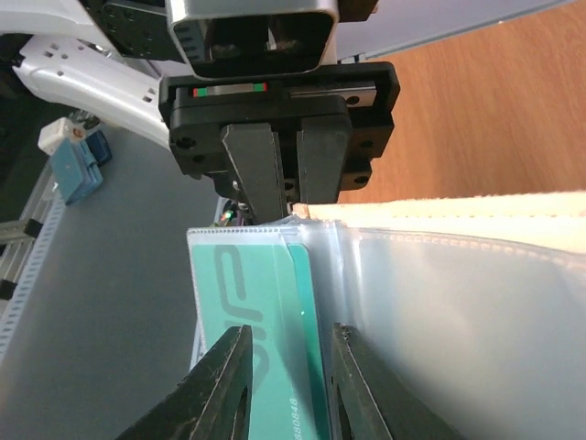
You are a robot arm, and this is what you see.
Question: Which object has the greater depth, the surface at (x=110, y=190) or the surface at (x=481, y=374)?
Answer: surface at (x=110, y=190)

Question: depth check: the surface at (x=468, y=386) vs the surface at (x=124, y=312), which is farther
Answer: surface at (x=124, y=312)

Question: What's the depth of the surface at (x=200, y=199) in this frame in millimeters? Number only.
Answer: 533

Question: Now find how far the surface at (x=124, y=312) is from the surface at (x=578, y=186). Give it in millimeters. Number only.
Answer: 547

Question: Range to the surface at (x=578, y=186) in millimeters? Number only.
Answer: 347

